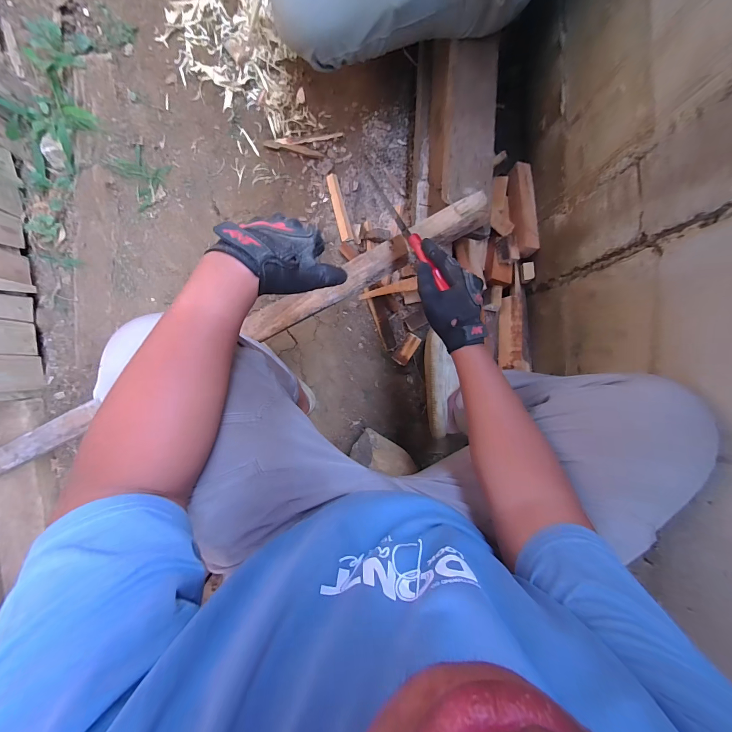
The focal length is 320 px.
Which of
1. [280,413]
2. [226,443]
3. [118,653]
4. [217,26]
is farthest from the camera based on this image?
[217,26]

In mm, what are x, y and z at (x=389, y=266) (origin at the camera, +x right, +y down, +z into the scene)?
(49, -205, 659)

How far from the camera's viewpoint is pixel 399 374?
0.875m

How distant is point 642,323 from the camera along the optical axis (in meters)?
0.509

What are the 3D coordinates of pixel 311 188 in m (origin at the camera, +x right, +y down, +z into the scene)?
(-0.147, -0.481, 0.867)

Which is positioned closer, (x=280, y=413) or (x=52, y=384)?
(x=280, y=413)

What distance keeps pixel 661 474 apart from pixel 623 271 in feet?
1.141

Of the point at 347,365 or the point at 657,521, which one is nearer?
the point at 657,521

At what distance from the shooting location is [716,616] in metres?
0.395

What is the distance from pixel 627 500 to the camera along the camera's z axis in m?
0.379

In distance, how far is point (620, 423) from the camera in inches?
15.13

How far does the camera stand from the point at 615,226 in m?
0.547

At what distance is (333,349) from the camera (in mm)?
878

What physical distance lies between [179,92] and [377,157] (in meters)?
0.548

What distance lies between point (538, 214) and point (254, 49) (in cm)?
83.1

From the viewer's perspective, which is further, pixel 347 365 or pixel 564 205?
pixel 347 365

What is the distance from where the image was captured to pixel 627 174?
20.68 inches

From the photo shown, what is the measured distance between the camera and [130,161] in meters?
0.855

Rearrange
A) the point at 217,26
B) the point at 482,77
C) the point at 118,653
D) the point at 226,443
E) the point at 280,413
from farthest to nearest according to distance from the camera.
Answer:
the point at 217,26 > the point at 482,77 > the point at 280,413 > the point at 226,443 > the point at 118,653

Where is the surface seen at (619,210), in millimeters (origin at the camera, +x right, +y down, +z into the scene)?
(427, -262, 538)

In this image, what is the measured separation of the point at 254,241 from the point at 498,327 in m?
0.667

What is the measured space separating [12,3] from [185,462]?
56.42 inches

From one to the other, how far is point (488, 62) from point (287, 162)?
1.686 feet
